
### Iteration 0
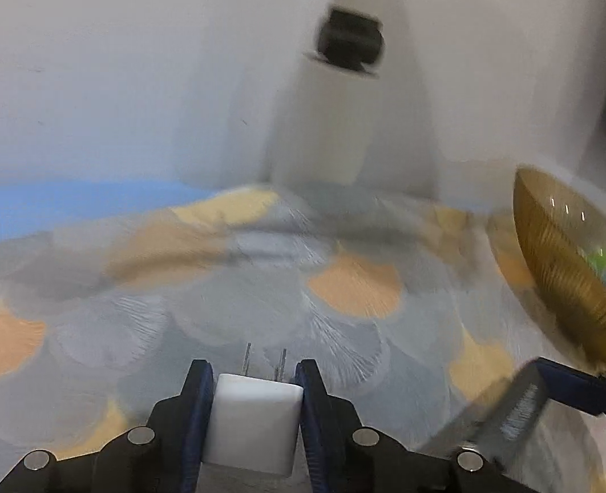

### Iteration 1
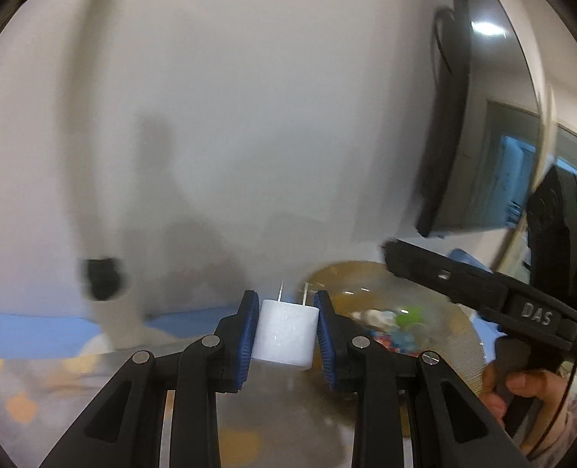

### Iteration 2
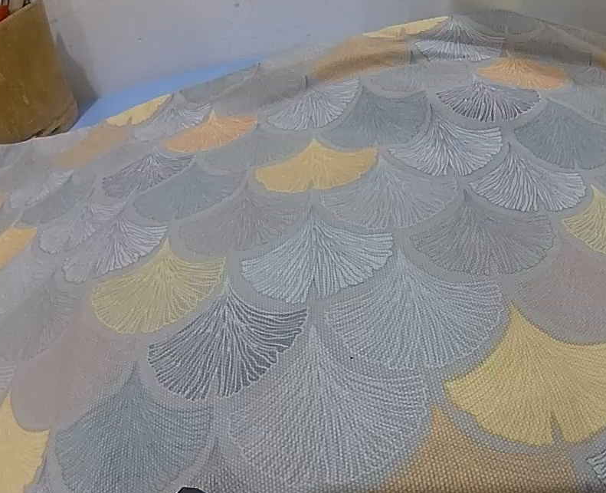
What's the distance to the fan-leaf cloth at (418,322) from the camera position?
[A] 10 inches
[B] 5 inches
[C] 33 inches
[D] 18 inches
[B]
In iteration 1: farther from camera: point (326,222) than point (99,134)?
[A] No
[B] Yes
[B]
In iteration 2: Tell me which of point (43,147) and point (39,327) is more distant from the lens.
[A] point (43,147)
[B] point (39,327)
[A]
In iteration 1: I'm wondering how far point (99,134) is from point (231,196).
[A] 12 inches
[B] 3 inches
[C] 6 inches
[C]
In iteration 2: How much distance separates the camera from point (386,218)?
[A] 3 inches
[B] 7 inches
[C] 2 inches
[B]
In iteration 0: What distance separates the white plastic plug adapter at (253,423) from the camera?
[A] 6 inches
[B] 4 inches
[B]
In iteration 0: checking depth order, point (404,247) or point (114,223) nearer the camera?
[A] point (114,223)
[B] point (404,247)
[A]
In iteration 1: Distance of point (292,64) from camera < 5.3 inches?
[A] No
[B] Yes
[A]
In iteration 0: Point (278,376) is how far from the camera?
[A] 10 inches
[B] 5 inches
[B]
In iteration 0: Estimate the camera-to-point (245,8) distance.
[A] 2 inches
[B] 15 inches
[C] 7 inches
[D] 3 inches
[C]
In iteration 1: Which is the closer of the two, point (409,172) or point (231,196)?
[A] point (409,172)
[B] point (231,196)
[B]
